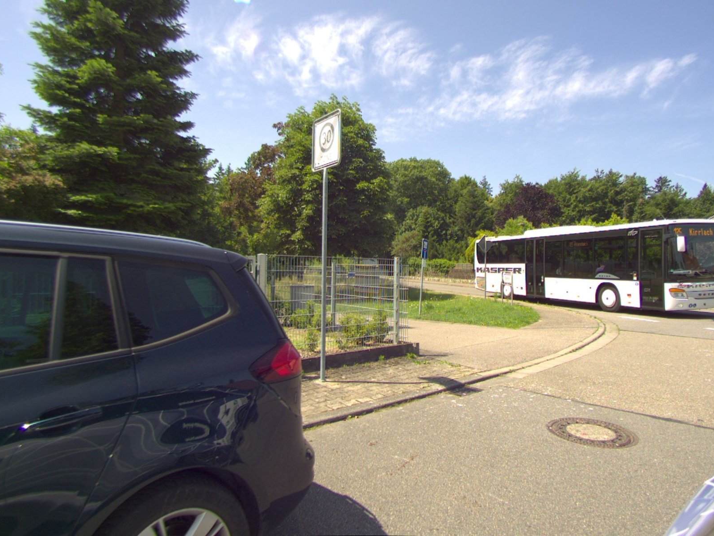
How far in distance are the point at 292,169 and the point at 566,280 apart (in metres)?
12.6

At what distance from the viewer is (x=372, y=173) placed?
21.3m

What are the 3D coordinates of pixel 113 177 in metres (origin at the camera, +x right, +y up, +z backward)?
(-5.89, 2.12, -10.82)

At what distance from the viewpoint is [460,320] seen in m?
13.1

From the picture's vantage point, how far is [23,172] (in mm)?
9108

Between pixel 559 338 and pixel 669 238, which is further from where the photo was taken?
pixel 669 238

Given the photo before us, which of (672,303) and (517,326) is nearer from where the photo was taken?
(517,326)

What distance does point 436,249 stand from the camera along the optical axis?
53758 millimetres

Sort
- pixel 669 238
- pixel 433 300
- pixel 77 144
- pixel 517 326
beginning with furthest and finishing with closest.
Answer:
1. pixel 433 300
2. pixel 669 238
3. pixel 517 326
4. pixel 77 144

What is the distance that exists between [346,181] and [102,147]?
12144mm

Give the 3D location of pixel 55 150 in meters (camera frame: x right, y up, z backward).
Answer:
(-7.16, 2.69, -10.61)

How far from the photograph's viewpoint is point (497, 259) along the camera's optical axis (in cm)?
2366

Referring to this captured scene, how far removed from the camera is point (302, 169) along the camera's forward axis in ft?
69.2

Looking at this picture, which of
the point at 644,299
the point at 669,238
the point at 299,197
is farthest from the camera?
the point at 299,197

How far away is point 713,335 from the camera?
32.3 ft

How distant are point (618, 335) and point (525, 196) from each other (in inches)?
2042

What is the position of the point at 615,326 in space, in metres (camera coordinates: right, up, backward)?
(6.71, -1.47, -11.41)

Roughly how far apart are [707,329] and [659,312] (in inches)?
188

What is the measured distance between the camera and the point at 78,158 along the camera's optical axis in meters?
9.42

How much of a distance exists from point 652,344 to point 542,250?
1240cm

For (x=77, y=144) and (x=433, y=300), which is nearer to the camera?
(x=77, y=144)

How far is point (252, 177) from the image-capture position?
29856mm

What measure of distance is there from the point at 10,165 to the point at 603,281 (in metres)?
17.7
